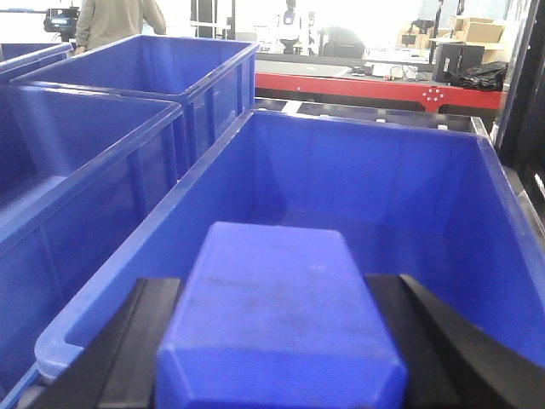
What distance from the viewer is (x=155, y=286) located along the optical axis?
98 mm

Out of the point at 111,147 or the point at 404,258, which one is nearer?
the point at 111,147

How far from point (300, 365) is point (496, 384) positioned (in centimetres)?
3.1

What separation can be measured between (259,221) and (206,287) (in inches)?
23.33

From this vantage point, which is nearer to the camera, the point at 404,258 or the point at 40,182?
the point at 404,258

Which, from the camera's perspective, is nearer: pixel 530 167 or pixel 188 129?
pixel 188 129

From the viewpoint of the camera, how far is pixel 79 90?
2.376ft

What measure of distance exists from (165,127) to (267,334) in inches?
23.28

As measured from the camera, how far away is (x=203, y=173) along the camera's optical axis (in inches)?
18.84

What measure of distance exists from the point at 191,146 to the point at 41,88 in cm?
27.8

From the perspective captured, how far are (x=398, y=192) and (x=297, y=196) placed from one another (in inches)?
6.24

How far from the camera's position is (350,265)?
99 mm

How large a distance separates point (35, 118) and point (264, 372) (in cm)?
83.4

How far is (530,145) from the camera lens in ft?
2.678

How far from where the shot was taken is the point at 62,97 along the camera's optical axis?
0.731 m

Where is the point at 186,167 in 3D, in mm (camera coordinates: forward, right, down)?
(718, -145, -38)

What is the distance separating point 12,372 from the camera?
0.405m

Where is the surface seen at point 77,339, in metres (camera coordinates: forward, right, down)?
(0.287, -0.132, 0.101)

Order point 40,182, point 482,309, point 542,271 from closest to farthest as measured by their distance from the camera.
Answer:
1. point 542,271
2. point 482,309
3. point 40,182

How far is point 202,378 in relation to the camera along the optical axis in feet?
0.209

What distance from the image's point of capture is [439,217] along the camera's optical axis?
2.109ft

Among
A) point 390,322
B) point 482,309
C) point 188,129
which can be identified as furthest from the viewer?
point 188,129

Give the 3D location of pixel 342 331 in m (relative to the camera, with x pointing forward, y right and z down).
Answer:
(0.075, 0.012, 0.025)
